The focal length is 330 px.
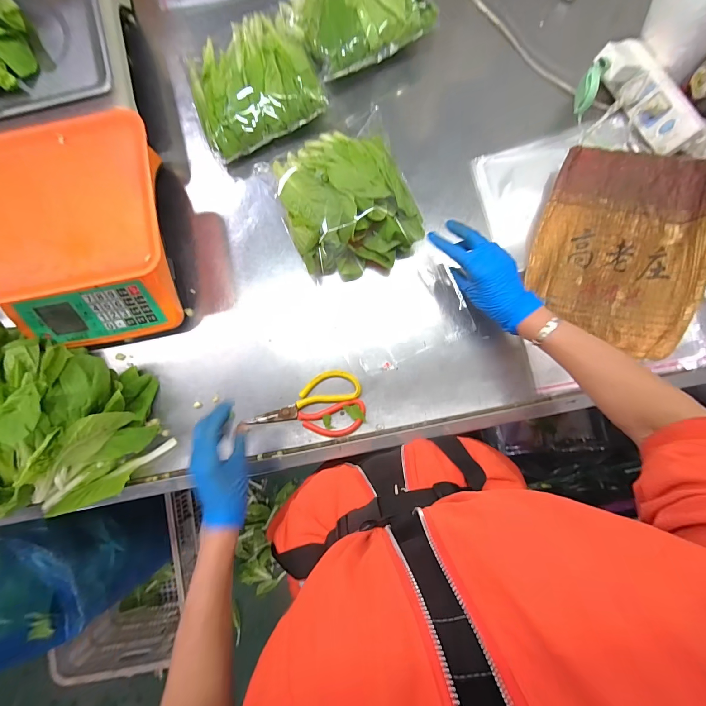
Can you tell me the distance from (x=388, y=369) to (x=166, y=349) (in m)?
0.36

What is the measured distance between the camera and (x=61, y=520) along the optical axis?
29.54 inches

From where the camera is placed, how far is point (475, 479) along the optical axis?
0.37 metres

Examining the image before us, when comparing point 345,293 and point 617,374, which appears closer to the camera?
point 617,374

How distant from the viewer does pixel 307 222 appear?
477mm

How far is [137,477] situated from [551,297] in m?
0.69

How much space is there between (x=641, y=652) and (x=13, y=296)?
0.67 m

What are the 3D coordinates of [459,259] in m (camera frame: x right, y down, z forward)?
(0.140, -0.123, 0.437)

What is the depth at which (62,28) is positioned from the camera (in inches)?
19.39

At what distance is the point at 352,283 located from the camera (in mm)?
561

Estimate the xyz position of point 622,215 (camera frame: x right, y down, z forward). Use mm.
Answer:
(401, -204, 494)

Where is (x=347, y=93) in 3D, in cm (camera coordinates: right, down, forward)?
(-1.0, -45.2, 57.9)

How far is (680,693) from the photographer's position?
0.13 meters

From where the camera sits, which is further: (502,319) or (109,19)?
(109,19)

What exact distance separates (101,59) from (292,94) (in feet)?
0.89

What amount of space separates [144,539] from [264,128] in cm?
111.6

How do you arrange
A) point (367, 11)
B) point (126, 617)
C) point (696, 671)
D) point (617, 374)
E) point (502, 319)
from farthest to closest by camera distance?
point (126, 617)
point (367, 11)
point (502, 319)
point (617, 374)
point (696, 671)

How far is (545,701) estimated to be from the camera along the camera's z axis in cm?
14.5

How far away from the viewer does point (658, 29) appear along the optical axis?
1.563ft

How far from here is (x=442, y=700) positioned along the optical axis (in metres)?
0.16

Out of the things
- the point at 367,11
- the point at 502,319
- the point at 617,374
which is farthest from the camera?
the point at 367,11

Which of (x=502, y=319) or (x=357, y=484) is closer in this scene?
(x=357, y=484)

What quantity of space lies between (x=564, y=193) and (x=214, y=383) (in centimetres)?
61.4
